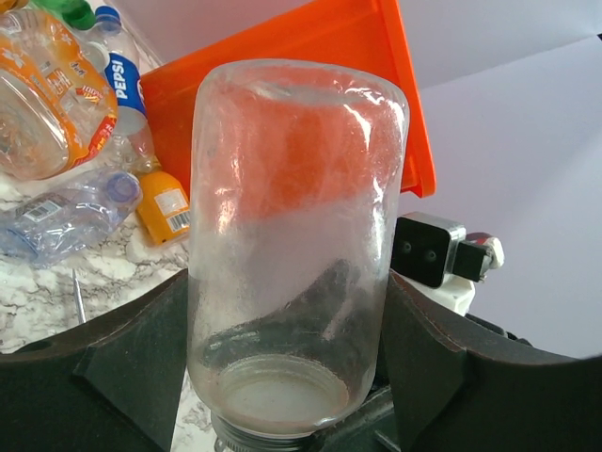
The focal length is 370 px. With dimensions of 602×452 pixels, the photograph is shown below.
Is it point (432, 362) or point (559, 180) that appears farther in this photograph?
point (559, 180)

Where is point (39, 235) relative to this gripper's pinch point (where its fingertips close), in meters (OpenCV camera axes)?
(-0.205, -0.015, 0.143)

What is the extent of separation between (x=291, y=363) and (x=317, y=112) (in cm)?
7.2

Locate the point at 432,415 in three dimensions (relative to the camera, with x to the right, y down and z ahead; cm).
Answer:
(3.0, 4.3, 8.6)

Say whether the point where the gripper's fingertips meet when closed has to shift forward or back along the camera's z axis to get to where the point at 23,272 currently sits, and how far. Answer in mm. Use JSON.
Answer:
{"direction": "forward", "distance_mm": 150}

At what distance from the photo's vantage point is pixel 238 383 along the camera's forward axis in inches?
4.32

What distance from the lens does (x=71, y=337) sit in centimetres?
8.0

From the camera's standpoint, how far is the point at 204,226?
108 mm

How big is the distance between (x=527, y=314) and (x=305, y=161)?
0.82m

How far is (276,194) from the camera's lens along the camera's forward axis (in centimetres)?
10.0

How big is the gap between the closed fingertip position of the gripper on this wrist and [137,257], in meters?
0.36

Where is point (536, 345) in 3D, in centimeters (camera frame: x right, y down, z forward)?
(47.3, 23.3, 74.2)

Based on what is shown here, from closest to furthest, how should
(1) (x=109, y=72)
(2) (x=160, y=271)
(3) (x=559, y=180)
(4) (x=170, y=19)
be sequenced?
(1) (x=109, y=72), (2) (x=160, y=271), (4) (x=170, y=19), (3) (x=559, y=180)

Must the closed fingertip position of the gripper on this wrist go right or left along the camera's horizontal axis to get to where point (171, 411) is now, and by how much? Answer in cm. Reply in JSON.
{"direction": "left", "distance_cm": 3.5}

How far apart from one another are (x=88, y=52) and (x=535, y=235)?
84.4 centimetres

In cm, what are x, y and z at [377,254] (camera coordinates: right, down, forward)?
(2.2, 0.7, 11.0)

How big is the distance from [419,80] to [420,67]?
0.04m

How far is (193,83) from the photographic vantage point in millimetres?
473

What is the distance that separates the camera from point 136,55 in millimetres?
492

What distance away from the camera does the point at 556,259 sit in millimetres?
756

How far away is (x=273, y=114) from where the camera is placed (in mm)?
96

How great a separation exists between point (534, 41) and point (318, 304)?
3.146ft

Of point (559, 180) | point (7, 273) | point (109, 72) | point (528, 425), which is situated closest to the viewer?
point (528, 425)

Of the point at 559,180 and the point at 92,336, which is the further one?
the point at 559,180

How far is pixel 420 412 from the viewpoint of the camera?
93mm
